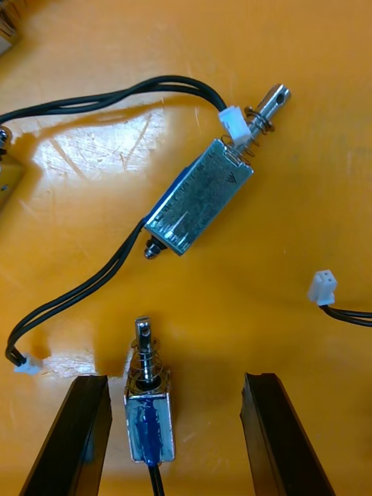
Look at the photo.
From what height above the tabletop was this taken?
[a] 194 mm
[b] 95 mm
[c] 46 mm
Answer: [b] 95 mm
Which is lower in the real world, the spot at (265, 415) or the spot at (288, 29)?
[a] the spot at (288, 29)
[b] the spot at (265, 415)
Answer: [a] the spot at (288, 29)
